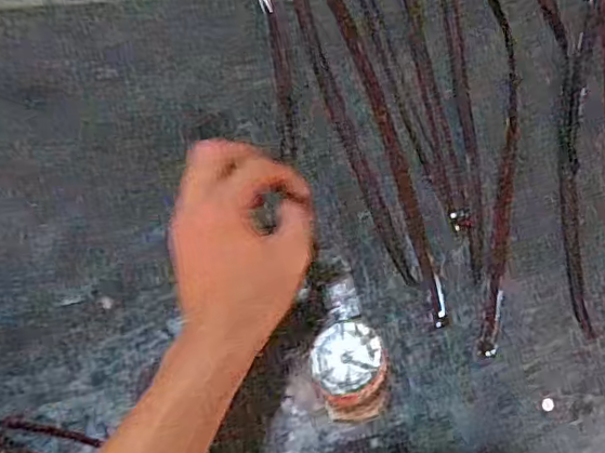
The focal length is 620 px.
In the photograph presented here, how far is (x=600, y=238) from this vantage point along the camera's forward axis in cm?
56.6

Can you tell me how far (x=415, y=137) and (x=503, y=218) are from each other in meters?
0.120

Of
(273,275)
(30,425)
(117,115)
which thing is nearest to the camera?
(273,275)

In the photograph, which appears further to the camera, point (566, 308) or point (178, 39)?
point (178, 39)

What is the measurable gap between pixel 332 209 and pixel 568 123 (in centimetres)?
25.5

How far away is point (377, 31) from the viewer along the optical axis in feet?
2.128

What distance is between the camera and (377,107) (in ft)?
2.056

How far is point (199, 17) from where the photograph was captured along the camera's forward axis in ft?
2.194

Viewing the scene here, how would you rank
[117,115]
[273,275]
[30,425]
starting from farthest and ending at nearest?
[117,115] > [30,425] > [273,275]

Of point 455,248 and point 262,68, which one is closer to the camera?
point 455,248

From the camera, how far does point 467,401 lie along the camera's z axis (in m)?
0.545

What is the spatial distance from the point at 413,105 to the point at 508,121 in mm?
97

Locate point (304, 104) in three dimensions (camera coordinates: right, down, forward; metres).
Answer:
(0.005, -0.121, 0.629)

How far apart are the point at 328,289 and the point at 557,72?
1.072 feet

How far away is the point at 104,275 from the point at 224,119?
17.8 cm

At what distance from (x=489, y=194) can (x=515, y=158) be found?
47 mm

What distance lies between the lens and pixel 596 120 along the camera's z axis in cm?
59.2

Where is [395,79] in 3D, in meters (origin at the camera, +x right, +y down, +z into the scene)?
(0.096, -0.151, 0.633)

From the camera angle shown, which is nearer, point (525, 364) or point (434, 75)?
point (525, 364)

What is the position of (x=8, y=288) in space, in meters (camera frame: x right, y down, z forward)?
(-0.240, 0.052, 0.581)

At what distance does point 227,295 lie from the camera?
38.6 cm

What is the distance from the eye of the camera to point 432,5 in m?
0.650

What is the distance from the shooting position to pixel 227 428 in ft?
1.767
